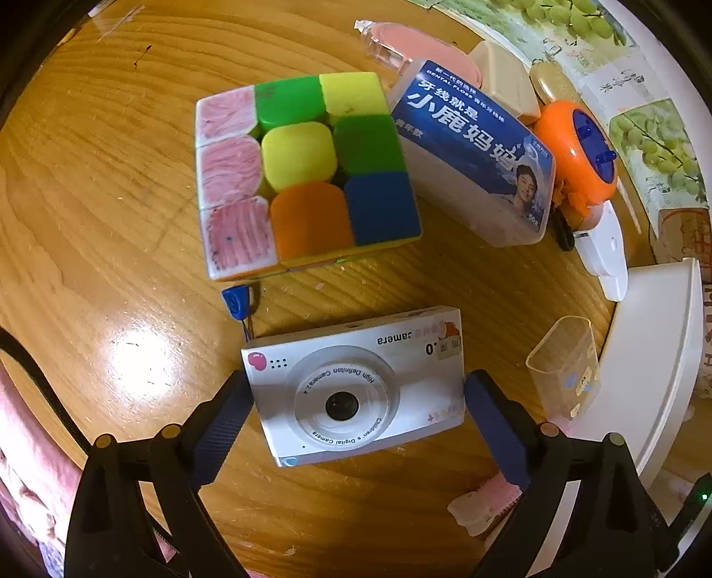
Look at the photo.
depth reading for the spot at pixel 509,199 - 9.7 centimeters
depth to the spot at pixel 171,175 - 10.4 centimeters
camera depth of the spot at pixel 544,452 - 5.4 centimeters
